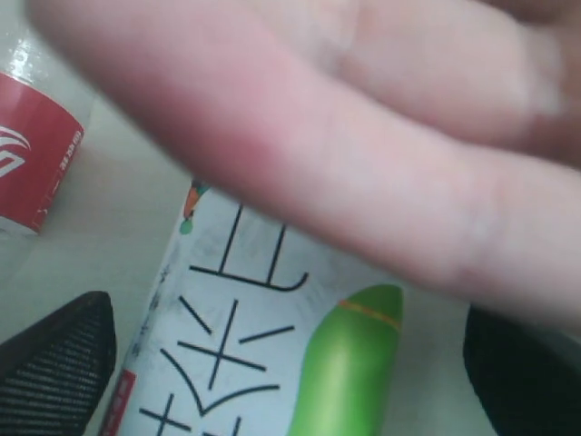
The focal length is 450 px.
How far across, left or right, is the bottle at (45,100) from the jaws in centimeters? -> 9.1cm left
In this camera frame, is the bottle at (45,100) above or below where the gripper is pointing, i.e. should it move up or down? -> up
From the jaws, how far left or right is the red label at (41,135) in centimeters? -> 9.2cm left
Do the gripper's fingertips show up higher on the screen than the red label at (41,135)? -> no
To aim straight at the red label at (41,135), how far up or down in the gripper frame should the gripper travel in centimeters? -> 3.8cm up
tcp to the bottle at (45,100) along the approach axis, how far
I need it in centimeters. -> 7.0cm
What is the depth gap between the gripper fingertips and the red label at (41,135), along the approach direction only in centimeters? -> 6.4cm
